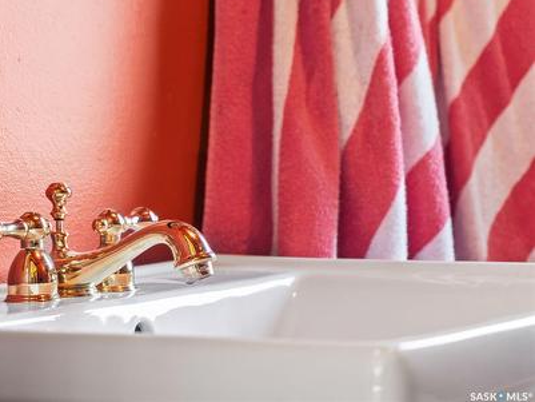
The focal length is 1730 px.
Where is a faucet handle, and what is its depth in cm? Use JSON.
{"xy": [14, 229], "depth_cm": 154.5}
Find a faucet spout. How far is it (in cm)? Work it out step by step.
Position in the image: (131, 249)
Endpoints: (58, 271), (207, 242)
Apparent size = √((207 − 58)² + (271 − 242)²) = 152 px
Actual size ≈ 13.7 cm
Depth = focal length × actual size / apparent size = 1730 × 13.7 / 152 = 155.9 cm
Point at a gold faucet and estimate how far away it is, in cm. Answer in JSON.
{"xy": [94, 263], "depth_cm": 158.4}
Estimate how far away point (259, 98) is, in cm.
204.9
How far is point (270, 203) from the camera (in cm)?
204.6
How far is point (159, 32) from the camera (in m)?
1.984
